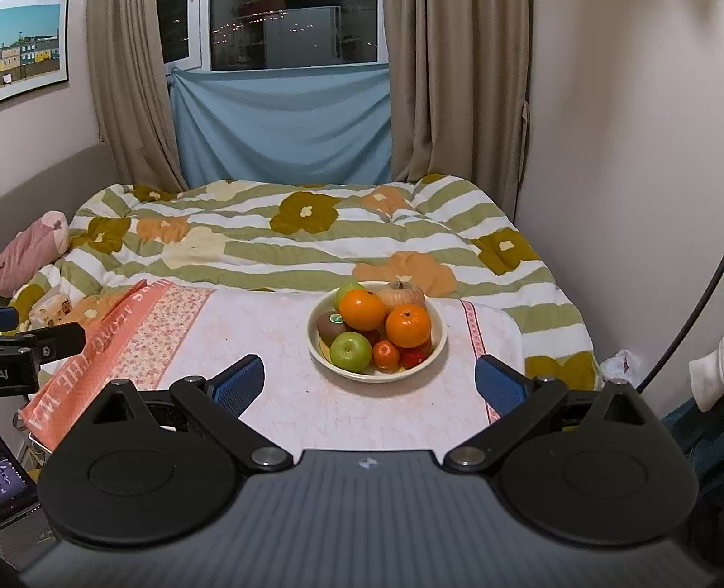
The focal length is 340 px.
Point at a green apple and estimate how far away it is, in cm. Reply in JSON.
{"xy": [350, 352], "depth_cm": 40.6}
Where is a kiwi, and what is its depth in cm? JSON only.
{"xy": [330, 325], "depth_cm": 45.6}
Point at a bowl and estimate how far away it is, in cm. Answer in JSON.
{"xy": [373, 376], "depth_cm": 39.3}
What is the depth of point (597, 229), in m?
0.92
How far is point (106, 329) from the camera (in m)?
0.45
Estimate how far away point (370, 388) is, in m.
0.42
